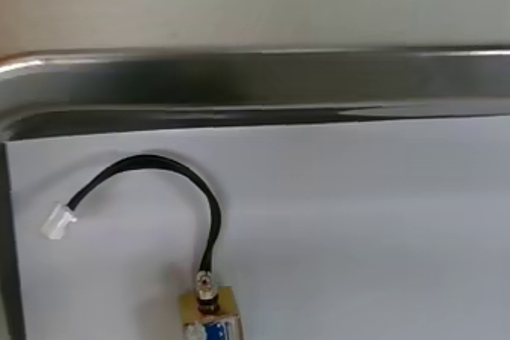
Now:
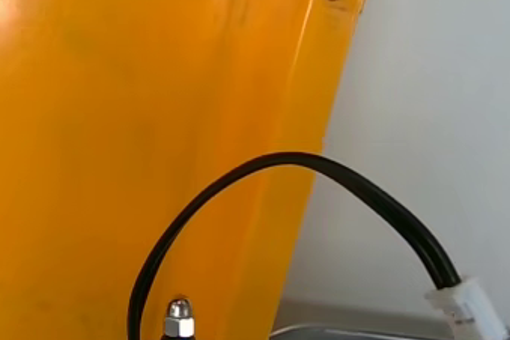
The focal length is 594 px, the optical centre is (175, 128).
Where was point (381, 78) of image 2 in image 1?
out of view
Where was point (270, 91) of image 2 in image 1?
out of view
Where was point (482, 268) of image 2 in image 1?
out of view
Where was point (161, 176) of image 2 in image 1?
out of view
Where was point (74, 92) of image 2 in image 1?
out of view
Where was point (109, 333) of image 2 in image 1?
out of view
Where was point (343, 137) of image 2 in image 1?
out of view
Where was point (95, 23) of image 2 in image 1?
out of view
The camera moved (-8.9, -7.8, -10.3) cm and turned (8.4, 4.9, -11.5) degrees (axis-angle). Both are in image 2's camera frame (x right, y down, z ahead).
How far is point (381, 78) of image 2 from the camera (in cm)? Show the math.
Match in image 1: out of view, so can't triangulate
Depth by eye ≈ 24.1 cm
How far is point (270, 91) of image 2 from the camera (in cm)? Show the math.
Match in image 1: out of view, so can't triangulate
Depth by eye ≈ 17.4 cm
